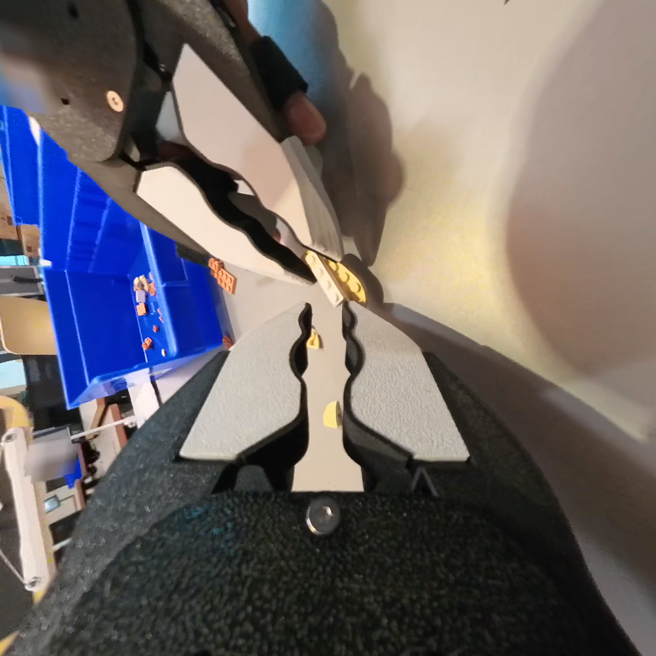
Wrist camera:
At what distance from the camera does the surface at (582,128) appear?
92 millimeters
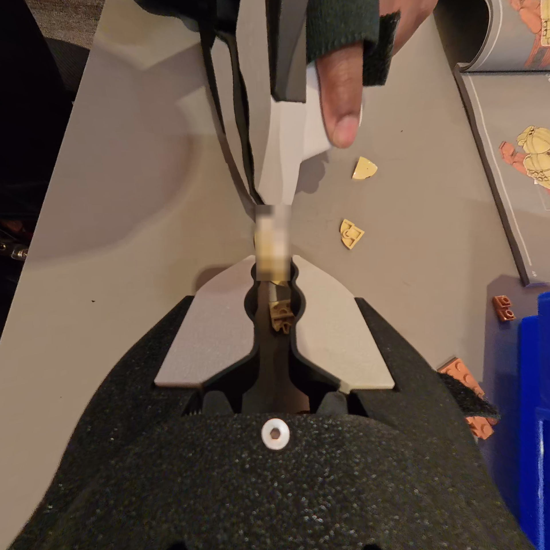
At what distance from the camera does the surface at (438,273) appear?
161 millimeters
